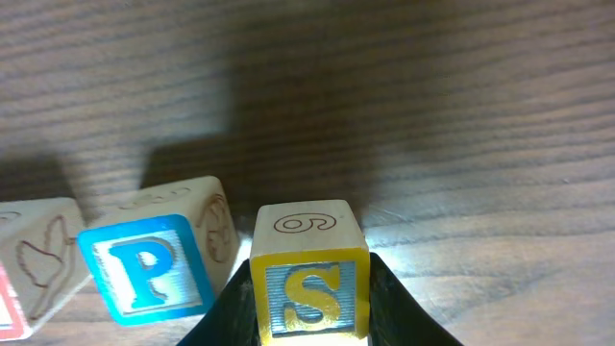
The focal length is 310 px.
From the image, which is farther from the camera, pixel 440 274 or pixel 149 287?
pixel 440 274

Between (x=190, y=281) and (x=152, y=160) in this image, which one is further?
(x=152, y=160)

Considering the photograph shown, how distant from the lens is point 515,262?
0.111m

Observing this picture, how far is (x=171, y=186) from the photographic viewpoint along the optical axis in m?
0.100

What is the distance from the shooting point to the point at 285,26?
0.293 feet

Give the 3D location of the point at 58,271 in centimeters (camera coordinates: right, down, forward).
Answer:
(-7.6, 3.1, 9.5)

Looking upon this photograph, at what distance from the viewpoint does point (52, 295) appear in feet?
0.303

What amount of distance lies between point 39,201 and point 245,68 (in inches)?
3.28

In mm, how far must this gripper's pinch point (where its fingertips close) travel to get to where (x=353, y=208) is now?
30

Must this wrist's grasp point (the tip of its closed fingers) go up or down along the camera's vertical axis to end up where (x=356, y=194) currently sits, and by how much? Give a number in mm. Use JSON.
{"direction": "up", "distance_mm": 27}

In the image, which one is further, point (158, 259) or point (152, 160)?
point (152, 160)

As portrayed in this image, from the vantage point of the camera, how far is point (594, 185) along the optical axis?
10.2 cm

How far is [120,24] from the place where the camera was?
0.089m

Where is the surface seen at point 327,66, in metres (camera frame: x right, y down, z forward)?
(0.007, -0.031, 0.093)

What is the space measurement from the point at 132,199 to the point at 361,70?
0.080 metres

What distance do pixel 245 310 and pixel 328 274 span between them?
22mm

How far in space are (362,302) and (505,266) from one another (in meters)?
0.074

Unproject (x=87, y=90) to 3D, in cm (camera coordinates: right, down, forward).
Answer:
(-6.7, -2.5, 9.5)

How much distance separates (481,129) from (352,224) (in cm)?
5.2

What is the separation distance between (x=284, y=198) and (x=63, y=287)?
2.93 inches

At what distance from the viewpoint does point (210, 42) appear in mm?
91

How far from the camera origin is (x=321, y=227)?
0.286 feet

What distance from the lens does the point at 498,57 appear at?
91mm

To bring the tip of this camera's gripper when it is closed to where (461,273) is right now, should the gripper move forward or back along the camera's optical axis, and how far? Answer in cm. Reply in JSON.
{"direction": "forward", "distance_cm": 1.8}

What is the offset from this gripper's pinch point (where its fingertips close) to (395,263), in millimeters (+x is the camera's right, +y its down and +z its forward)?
(33, -2, 17)
